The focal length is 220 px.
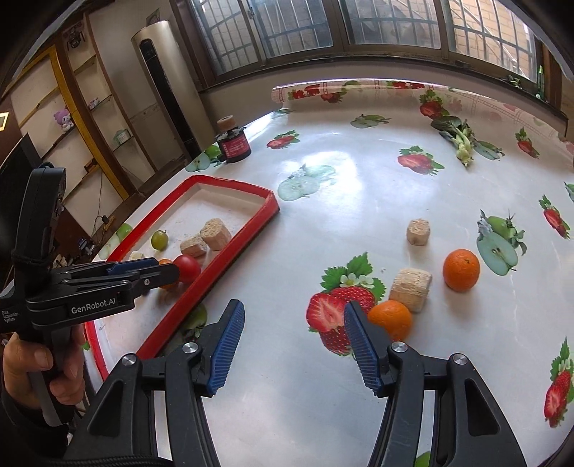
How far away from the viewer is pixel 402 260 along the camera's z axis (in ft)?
0.618

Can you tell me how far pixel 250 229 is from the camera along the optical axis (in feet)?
0.761

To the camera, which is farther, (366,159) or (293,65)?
(293,65)

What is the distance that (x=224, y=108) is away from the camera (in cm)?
165.8

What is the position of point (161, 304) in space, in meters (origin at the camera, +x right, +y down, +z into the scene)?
(-0.154, 0.066, 0.220)

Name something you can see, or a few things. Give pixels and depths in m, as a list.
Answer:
- tan block (411, 285): 0.141 m

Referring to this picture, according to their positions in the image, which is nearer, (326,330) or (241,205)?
(326,330)

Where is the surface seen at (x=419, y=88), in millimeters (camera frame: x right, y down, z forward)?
(266, -335, 317)

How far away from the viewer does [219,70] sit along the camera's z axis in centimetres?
151.1

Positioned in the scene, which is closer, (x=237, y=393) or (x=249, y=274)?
(x=237, y=393)

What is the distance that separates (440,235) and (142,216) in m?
0.472

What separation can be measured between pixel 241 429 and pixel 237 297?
0.410 ft

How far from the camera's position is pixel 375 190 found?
25.7 centimetres

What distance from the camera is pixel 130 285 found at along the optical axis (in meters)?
0.111

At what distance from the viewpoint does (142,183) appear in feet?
5.553

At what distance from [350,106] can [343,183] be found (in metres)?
0.340

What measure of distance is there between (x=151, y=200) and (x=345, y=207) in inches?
14.31

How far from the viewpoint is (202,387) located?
0.200 ft
